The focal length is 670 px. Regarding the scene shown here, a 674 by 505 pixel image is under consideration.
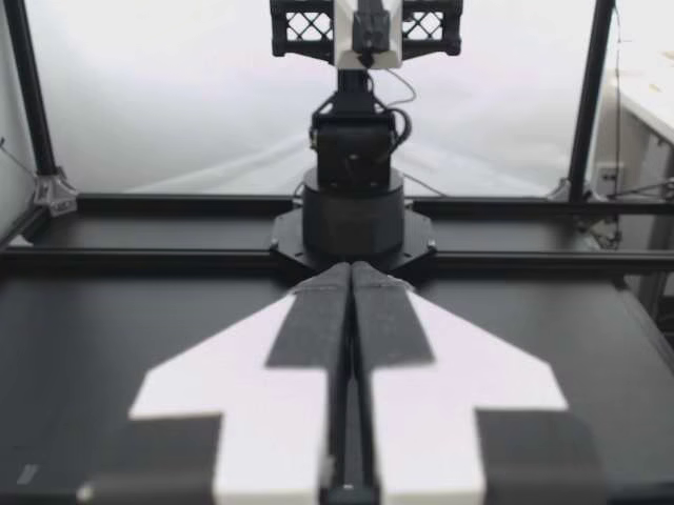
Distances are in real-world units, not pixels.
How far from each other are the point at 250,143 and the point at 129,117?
0.186 meters

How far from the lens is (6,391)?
1.962 feet

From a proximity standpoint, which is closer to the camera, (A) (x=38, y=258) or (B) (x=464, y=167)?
(A) (x=38, y=258)

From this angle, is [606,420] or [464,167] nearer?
[606,420]

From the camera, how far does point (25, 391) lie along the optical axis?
0.598 metres

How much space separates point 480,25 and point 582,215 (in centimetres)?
30.8

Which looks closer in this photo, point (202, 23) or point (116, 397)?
point (116, 397)

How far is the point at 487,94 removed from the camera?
3.293 feet

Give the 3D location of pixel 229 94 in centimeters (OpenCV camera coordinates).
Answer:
(-19.7, -23.7, 102.5)

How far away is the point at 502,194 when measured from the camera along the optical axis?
1.057 meters

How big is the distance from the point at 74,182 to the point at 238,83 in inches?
12.08

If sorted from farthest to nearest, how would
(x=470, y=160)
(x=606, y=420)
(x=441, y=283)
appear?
(x=470, y=160), (x=441, y=283), (x=606, y=420)

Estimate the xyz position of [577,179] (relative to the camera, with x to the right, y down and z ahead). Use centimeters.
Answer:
(30.8, -9.8, 94.3)

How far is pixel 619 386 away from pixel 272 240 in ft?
1.369

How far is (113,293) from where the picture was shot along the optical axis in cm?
75.1

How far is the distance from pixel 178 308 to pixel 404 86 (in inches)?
19.85

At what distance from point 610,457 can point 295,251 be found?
16.06 inches

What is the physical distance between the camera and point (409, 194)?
1.009 metres

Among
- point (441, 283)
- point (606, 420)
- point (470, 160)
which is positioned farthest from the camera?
point (470, 160)

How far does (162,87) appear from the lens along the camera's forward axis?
1008 mm

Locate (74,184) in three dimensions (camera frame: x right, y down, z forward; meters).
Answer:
(-0.445, -0.101, 1.054)

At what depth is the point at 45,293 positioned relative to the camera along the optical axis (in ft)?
2.464

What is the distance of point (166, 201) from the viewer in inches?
37.33
